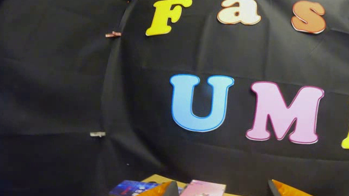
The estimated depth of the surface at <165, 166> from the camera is 43.1 inches.
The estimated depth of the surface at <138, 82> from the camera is 47.8 inches.
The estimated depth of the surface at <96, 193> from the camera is 39.3 inches.
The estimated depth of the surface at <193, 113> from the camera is 38.5 inches.
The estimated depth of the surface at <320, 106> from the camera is 25.7 inches.
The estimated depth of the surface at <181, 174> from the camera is 39.4 inches.
